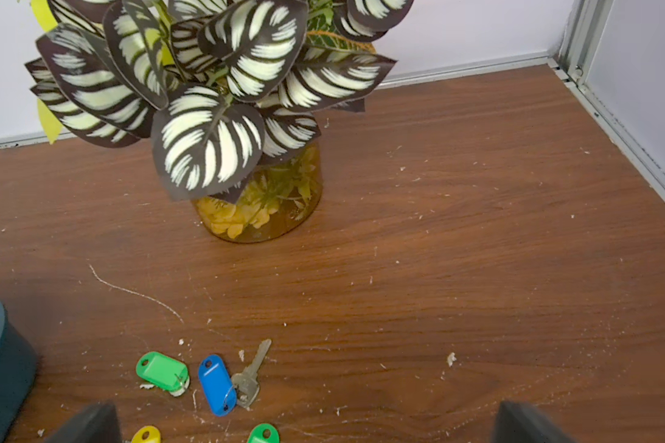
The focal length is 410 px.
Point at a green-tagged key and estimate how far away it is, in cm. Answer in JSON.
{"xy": [159, 370], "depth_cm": 34.5}
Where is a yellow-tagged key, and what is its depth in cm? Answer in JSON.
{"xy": [146, 441], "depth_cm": 31.0}
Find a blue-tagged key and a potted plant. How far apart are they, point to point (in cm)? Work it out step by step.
Blue-tagged key: at (219, 390), depth ~ 32.6 cm
Potted plant: at (199, 45), depth ~ 20.9 cm
Gap in the image plane ~ 21.7 cm
Depth gap = 32.6 - 20.9 = 11.7 cm
Straight-line distance = sqrt(gap in the image plane**2 + depth gap**2) = sqrt(21.7**2 + 11.7**2) = 24.7 cm
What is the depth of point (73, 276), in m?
0.45
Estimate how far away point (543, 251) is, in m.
0.37
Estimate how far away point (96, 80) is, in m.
0.20
